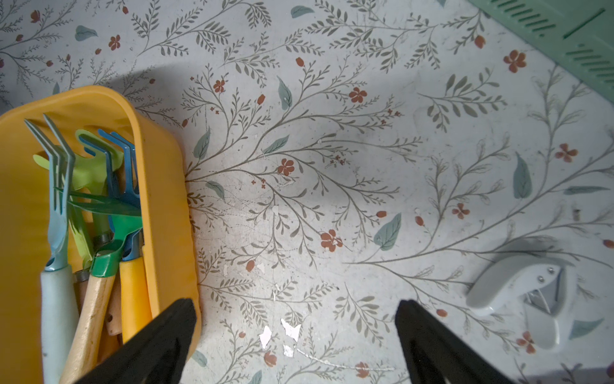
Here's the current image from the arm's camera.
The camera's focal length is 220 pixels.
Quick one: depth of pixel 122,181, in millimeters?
~234 mm.
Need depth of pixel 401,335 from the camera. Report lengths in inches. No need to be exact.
~4 in.
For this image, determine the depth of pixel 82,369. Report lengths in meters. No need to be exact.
~0.18 m.
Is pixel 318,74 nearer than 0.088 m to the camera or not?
No.
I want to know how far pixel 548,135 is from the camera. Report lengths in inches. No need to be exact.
~7 in.
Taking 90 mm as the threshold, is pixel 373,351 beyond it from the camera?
Yes.
